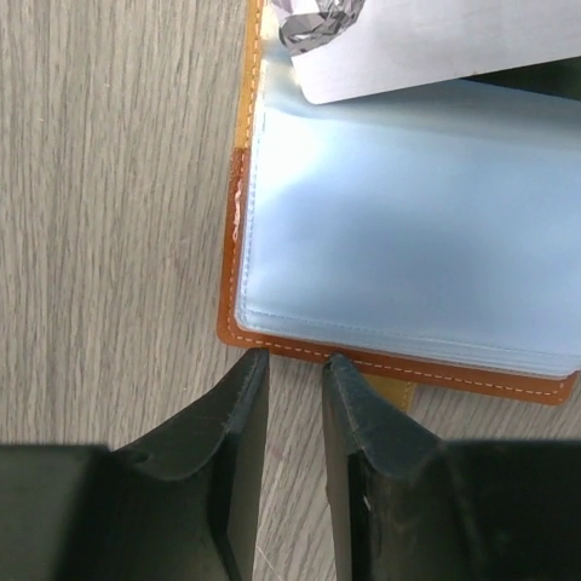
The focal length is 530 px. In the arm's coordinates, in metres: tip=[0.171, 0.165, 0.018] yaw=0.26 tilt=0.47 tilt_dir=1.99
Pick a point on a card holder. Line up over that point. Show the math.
Card holder: pixel (438, 205)
Going straight down, the gripper lands at: (292, 353)
Offset right in the picture ≈ 0.035 m
Offset up in the picture ≈ 0.047 m
Picture right, in the arm's axes = (cos(yaw), sin(yaw)) = (cos(0.26), sin(0.26)) = (0.966, 0.257)
Picture up, in the arm's axes = (-sin(yaw), cos(yaw)) = (-0.257, 0.966)
Move = offset right × picture right + offset up × picture up = 0.035 × (0.966, 0.257) + 0.047 × (-0.257, 0.966) = (0.022, 0.054) m
New position = tip + move = (0.171, 0.165) + (0.022, 0.054) = (0.193, 0.219) m
Distance to move = √(0.022² + 0.054²) = 0.058 m
Lined up before moving (within 0.02 m)? 0.058 ≥ 0.02, so no
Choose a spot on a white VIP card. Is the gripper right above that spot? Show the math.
White VIP card: pixel (370, 47)
Going straight down, the gripper lands at: (292, 353)
Offset right in the picture ≈ 0.017 m
Offset up in the picture ≈ 0.080 m
Picture right, in the arm's axes = (cos(yaw), sin(yaw)) = (cos(0.26), sin(0.26)) = (0.966, 0.257)
Picture up, in the arm's axes = (-sin(yaw), cos(yaw)) = (-0.257, 0.966)
Move = offset right × picture right + offset up × picture up = 0.017 × (0.966, 0.257) + 0.080 × (-0.257, 0.966) = (-0.004, 0.082) m
New position = tip + move = (0.171, 0.165) + (-0.004, 0.082) = (0.167, 0.247) m
Distance to move = √((-0.004)² + 0.082²) = 0.082 m
Lined up (within 0.02 m)? 0.082 ≥ 0.02, so no
